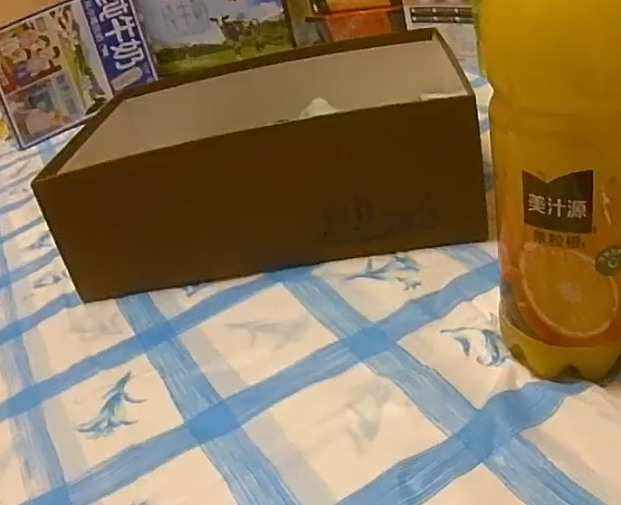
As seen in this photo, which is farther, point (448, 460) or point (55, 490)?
point (55, 490)

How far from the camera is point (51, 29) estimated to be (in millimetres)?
1060

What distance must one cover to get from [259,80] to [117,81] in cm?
55.7

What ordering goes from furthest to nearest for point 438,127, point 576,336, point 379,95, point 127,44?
point 127,44 → point 379,95 → point 438,127 → point 576,336

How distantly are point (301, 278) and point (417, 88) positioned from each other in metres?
0.289

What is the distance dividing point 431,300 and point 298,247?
0.384 feet

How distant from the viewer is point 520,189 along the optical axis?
322 millimetres

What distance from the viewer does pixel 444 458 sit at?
328 millimetres

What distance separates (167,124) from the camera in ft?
2.365

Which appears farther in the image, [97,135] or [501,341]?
[97,135]

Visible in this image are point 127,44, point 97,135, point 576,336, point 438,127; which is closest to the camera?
point 576,336

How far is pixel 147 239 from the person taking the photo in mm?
519

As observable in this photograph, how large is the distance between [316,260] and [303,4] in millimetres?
732

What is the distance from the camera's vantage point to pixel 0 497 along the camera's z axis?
1.214 ft

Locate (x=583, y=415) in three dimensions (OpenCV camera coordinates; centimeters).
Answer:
(14.5, 8.2, 33.1)

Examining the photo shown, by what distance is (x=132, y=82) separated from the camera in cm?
116.7

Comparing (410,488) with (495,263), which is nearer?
(410,488)

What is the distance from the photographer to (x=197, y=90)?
70.1cm

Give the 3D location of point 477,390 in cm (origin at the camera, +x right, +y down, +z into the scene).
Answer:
(9.4, 7.6, 36.7)

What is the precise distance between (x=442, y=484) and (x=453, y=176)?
24.1 centimetres

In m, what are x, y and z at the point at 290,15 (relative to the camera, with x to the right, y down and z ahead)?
(-0.034, -0.407, 1.107)

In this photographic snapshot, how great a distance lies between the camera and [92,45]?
111.0 cm

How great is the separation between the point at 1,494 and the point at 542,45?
0.392 metres
